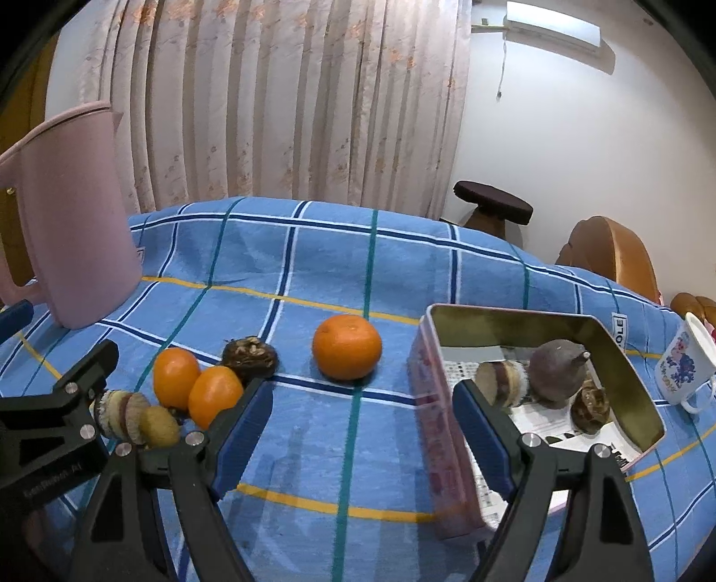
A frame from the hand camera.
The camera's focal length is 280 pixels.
Is the grey-purple fruit seen at [556, 372] more than 0.3 m from where the picture was taken?
A: Yes
B: No
B
Pick the nearer of the dark stool seen at [491, 208] and the kiwi seen at [159, 426].
A: the dark stool
B: the kiwi
B
Would you say point [513, 95] sits under 0.63 m away from the camera?
A: No
B: Yes
A
Of the dark brown wrinkled fruit seen at [249, 355] and point [583, 324], which lies nearer to the camera?
A: the dark brown wrinkled fruit seen at [249, 355]
B: point [583, 324]
A
